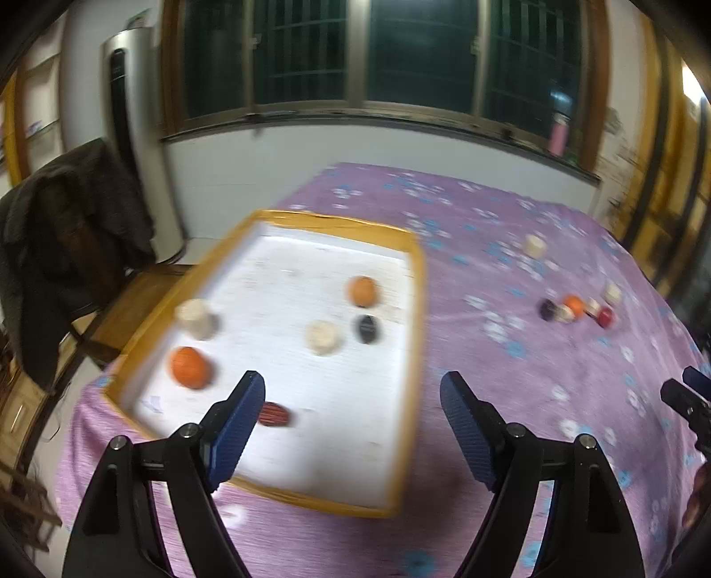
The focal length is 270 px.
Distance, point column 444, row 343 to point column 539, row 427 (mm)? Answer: 125
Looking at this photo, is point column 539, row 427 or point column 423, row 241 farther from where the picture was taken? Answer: point column 423, row 241
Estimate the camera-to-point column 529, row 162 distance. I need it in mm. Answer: 1007
